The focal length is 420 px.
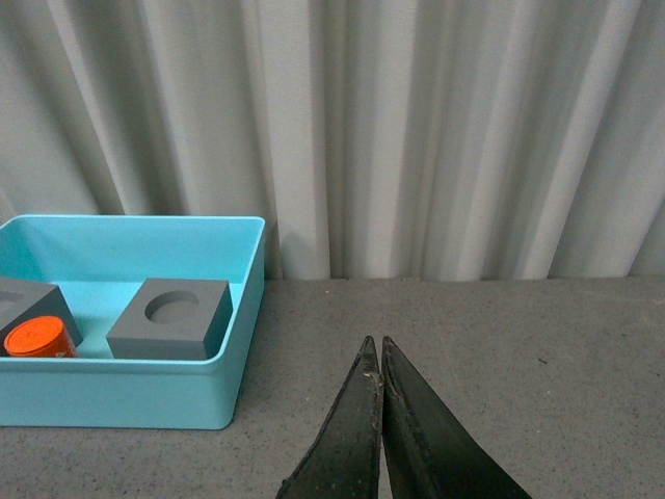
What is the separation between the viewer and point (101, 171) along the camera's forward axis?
0.519 m

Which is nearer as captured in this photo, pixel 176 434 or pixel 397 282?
pixel 176 434

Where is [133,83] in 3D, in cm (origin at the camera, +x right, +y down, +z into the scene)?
(-23.1, -19.8, 47.5)

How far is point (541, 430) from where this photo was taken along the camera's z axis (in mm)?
381

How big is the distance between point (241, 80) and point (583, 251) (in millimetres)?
510

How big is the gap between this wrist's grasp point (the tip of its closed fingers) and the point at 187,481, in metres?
0.321

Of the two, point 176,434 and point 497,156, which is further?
point 497,156

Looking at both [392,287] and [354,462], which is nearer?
[354,462]

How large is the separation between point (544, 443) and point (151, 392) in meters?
0.349

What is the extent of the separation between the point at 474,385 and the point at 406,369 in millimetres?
382

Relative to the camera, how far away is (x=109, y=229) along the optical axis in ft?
1.738

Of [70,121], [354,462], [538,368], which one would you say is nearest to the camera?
[354,462]

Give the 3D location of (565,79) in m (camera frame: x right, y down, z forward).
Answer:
(0.260, -0.196, 0.458)

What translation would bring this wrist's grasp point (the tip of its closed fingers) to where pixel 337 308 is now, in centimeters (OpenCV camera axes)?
(-0.3, 4.6, 43.3)

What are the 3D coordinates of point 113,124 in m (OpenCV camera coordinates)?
(-0.250, -0.148, 0.467)

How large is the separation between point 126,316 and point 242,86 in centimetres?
28.2

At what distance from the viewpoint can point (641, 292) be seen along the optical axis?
0.559m

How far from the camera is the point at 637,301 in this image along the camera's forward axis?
1.783 feet

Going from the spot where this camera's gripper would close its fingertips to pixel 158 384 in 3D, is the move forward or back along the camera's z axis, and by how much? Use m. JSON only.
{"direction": "forward", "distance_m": 0.238}

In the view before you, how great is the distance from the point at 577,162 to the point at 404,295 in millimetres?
261

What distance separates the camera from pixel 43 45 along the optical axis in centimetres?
43.9

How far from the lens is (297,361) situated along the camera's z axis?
1.494ft

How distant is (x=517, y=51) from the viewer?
433 mm

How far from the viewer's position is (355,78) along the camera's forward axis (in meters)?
0.472

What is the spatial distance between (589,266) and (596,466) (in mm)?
321

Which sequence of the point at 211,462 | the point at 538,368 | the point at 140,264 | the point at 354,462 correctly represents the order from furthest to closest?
the point at 140,264 > the point at 538,368 > the point at 211,462 > the point at 354,462

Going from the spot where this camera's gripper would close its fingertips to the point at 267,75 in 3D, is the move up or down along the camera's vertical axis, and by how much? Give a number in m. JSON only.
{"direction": "up", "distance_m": 0.217}
